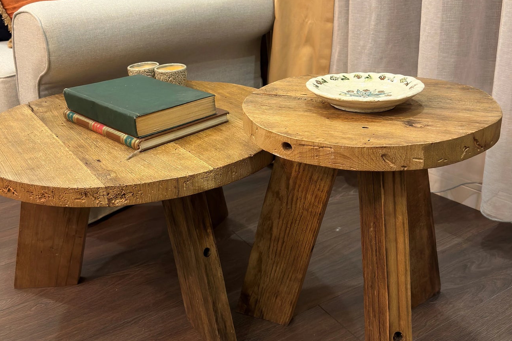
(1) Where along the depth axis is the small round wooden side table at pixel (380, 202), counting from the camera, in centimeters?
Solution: 134.2 centimeters
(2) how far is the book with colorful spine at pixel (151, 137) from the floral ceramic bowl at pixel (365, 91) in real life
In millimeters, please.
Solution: 416 millimeters
